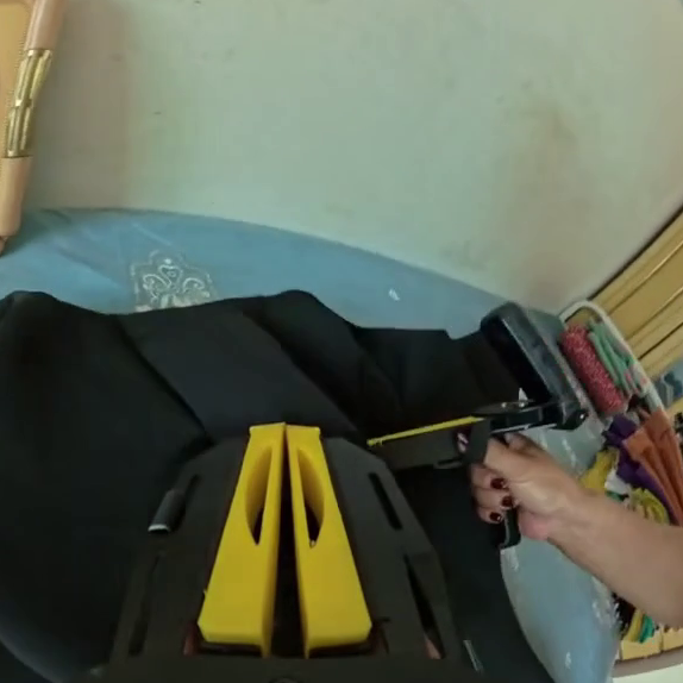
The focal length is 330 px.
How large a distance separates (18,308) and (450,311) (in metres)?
0.748

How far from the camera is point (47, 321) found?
0.187 m

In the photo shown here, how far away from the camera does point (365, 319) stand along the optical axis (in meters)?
0.522

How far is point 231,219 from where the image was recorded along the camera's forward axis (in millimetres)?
538

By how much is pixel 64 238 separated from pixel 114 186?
0.119m

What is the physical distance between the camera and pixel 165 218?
0.456m

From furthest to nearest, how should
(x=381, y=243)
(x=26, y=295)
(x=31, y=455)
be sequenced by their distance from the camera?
(x=381, y=243), (x=26, y=295), (x=31, y=455)

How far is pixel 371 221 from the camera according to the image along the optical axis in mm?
697

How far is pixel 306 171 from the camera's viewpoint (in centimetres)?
54.7

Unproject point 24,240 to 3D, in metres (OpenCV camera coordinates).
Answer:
(-0.374, -0.162, 0.294)

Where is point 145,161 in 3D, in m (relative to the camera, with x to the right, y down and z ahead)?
(-0.257, -0.278, 0.402)

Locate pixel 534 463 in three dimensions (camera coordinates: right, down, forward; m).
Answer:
(0.155, 0.083, 0.228)

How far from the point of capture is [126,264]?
350 mm

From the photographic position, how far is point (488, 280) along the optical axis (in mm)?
1054

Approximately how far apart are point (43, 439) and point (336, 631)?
20.4cm

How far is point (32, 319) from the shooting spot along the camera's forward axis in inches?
7.06

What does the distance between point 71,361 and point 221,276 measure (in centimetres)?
25.3

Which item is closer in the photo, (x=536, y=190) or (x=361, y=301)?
(x=361, y=301)

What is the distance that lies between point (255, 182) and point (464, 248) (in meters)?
0.585

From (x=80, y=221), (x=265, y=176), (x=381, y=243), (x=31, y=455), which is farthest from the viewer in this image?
(x=381, y=243)

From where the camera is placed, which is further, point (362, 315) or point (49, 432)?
point (362, 315)

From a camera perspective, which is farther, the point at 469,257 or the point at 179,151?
the point at 469,257

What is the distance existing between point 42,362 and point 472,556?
0.401 metres
